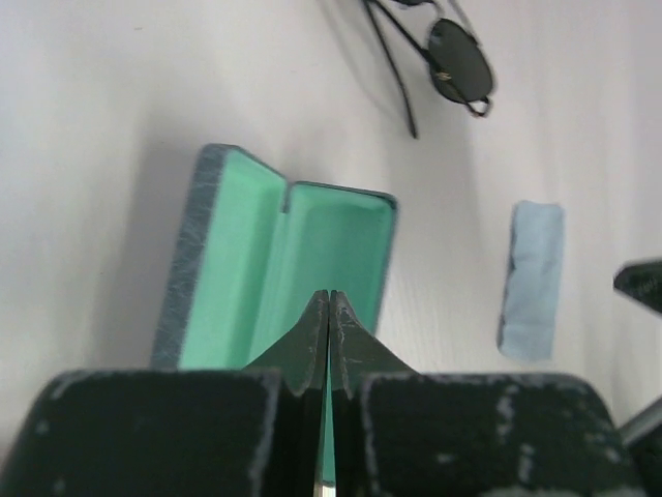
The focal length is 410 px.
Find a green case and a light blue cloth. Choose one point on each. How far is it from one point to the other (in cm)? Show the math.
Green case: at (263, 242), depth: about 22.9 cm
Light blue cloth: at (536, 232), depth: about 35.9 cm
Offset in the image plane: about 22.1 cm
Depth offset = 35.9 - 22.9 = 13.0 cm
Distance = sqrt(offset in the image plane^2 + depth offset^2) = sqrt(22.1^2 + 13.0^2) = 25.6 cm
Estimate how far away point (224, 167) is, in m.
0.179
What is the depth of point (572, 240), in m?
0.385
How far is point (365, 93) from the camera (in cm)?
26.9
